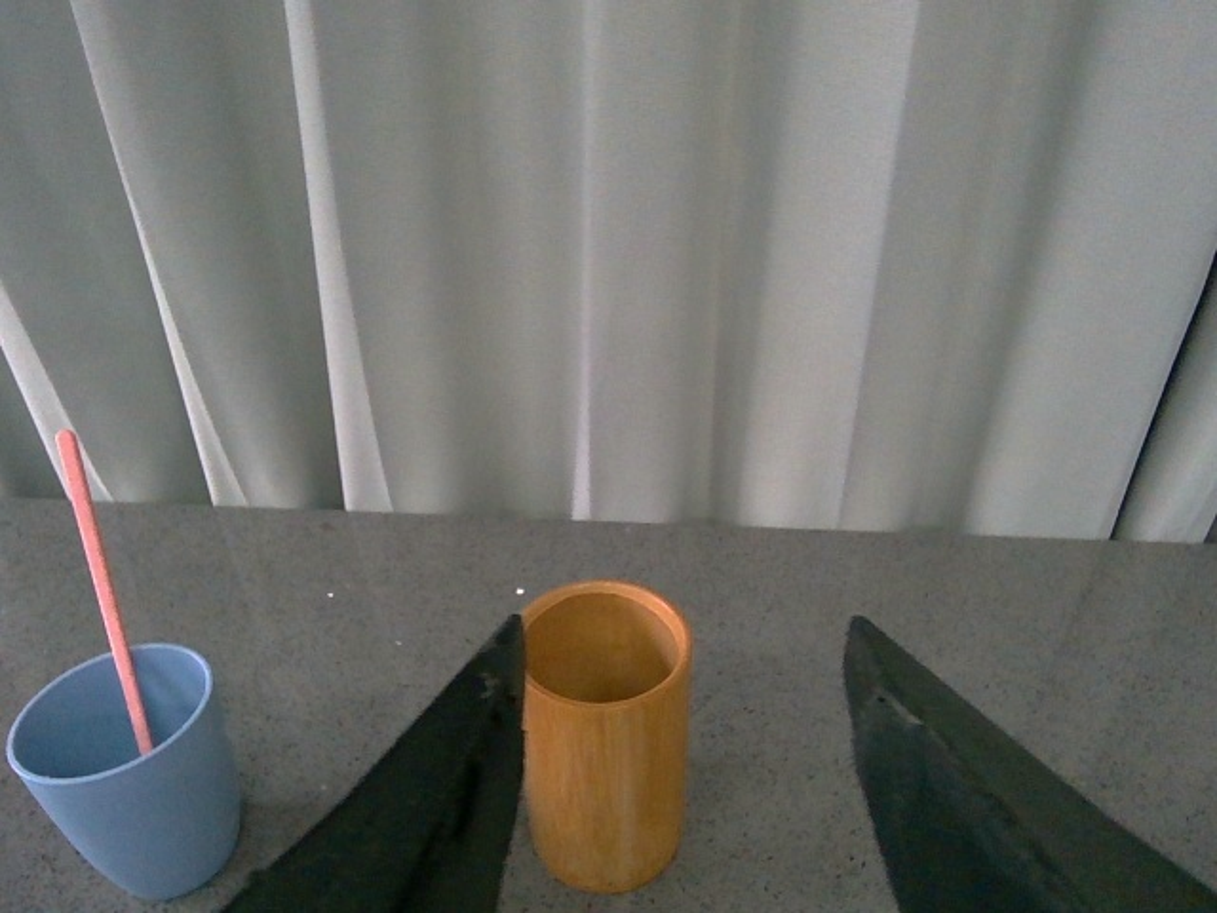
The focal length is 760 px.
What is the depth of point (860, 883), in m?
0.37
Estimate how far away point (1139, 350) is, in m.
0.55
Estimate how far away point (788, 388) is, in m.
0.59
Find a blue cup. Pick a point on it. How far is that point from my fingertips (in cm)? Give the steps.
Where the fingertips would meet: at (669, 636), depth ≈ 10.0 cm
Blue cup: at (154, 818), depth ≈ 32.8 cm
Forward = object depth - fingertip depth = 32.8 - 10.0 = 22.8 cm
Right of the fingertips ≈ -20.7 cm
Down from the fingertips ≈ 13.2 cm
Distance = sqrt(forward^2 + right^2 + down^2) = sqrt(22.8^2 + (-20.7)^2 + 13.2^2) = 33.5 cm
